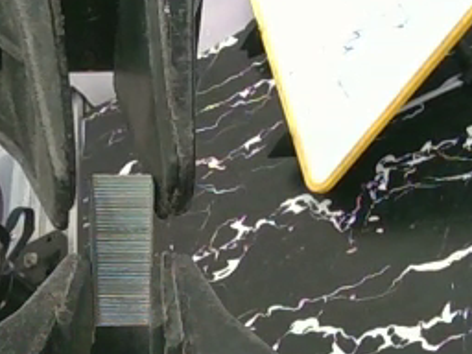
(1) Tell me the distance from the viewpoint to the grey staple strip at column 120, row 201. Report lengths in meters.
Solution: 0.147
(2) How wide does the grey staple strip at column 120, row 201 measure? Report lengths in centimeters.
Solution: 1.2
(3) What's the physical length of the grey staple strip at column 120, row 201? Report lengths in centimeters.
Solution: 3.0
